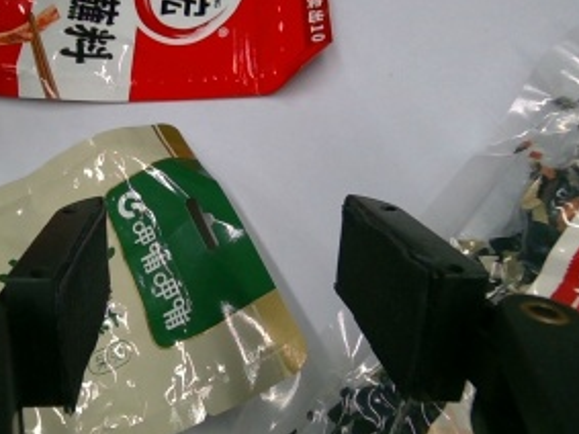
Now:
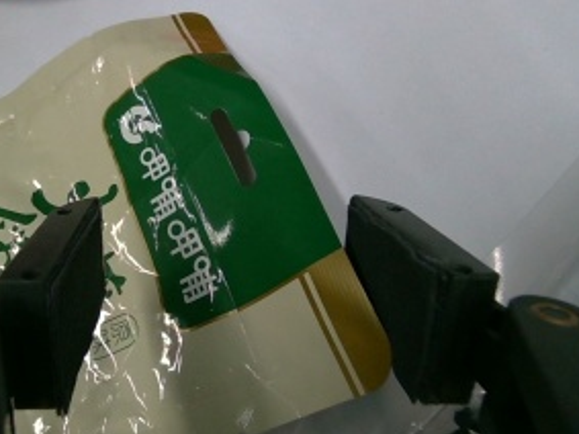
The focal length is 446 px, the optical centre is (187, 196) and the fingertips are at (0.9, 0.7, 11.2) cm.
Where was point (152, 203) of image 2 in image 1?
[142, 261]
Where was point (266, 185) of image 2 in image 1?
[225, 249]
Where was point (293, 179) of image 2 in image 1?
[244, 247]
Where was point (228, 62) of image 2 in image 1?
[195, 165]
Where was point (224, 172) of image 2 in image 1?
[195, 240]
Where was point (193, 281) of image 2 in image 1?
[172, 315]
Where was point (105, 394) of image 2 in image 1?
[106, 399]
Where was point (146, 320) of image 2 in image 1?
[137, 344]
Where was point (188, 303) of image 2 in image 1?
[169, 330]
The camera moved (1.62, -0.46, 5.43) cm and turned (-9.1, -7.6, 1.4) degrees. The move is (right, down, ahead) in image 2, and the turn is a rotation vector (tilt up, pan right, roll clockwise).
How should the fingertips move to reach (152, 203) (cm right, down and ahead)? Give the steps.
Same point in image 1: (142, 261)
Lens distortion: small
With the camera's turn undone = (142, 261) rotated by (9.1, 7.6, -1.4) degrees = (202, 190)
Disparity in x = 202 − 152 = 50 px
Pixels from centre = 202 − 187 = 15 px
Depth = (focal length × move right − pixels from centre × move ahead) / disparity = (446 × 1.62 − 15 × 5.43) / 50 = (722.52 − 81.45) / 50 = 641.07 / 50 = 12.8 cm
Right of the camera = (x − centre x) × depth / focal length = (152 − 187) × 12.8 / 446 = -1.0 cm
Down from the camera = (y − centre y) × depth / focal length = (203 − 196) × 12.8 / 446 = 0.2 cm
From the fingertips = (right, down, depth) − fingertips = (-1.0, 0.2, 12.8) − (0.9, 0.7, 11.2) = (-1.9, -0.5, 1.6) cm
If I closed now, would that point be between the fingertips? no
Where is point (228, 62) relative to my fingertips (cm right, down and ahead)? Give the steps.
Same point in image 1: (195, 165)
Lens distortion: small
With the camera's turn undone = (195, 165) rotated by (9.1, 7.6, -1.4) degrees = (254, 91)
Disparity in y = 91 − 62 = 29 px
Pixels from centre = 91 − 196 = -105 px
Depth = (focal length × move down − pixels from centre × move ahead) / disparity = (446 × (-0.46) − (-105) × 5.43) / 29 = (-205.16 − (-570.15)) / 29 = 364.99 / 29 = 12.6 cm
Right of the camera = (x − centre x) × depth / focal length = (228 − 187) × 12.6 / 446 = 1.2 cm
Down from the camera = (y − centre y) × depth / focal length = (62 − 196) × 12.6 / 446 = -3.8 cm
From the fingertips = (right, down, depth) − fingertips = (1.2, -3.8, 12.6) − (0.9, 0.7, 11.2) = (0.3, -4.5, 1.4) cm
If I closed now, would that point be between the fingertips? no
